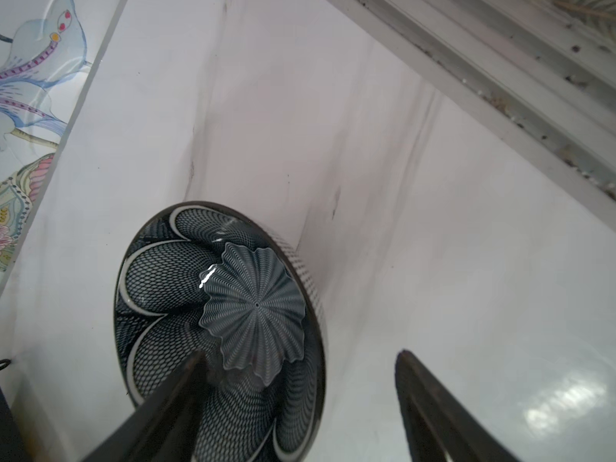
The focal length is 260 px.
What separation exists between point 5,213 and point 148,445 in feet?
1.327

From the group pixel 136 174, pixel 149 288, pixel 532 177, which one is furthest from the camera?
pixel 136 174

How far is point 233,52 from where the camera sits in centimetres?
16.2

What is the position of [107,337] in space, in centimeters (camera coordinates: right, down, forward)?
(-18.2, 9.0, 23.0)

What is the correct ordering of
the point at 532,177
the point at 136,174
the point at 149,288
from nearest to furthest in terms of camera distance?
the point at 532,177 < the point at 149,288 < the point at 136,174

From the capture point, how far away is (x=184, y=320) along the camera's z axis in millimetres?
154

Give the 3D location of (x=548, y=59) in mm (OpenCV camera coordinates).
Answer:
(133, -89, 145)

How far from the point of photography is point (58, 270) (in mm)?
254

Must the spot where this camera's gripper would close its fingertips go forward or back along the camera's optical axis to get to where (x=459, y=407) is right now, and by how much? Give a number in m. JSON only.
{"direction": "back", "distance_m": 0.027}

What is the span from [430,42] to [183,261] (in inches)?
6.98

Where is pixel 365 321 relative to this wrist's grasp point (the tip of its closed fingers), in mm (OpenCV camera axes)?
(36, 0, 49)

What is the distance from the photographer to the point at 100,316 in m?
0.232

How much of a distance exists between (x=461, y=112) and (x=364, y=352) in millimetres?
123

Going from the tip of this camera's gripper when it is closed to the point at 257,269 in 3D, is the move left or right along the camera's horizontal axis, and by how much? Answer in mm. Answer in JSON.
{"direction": "left", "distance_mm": 24}

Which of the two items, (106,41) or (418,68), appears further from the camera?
(106,41)

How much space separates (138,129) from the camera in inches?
7.82

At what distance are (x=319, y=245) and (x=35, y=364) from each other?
1.183 ft

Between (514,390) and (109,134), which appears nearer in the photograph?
(514,390)

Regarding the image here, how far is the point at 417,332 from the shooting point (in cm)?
13.5

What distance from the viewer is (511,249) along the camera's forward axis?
0.388 feet

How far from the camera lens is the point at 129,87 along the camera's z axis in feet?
0.654

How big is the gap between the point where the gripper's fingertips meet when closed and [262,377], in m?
0.061

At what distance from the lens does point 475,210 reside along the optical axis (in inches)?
4.80

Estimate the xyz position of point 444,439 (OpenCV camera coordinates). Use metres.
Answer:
(0.034, 0.049, 0.069)

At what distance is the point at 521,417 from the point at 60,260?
0.371 meters

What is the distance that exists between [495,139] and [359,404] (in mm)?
143

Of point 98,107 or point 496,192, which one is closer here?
point 496,192
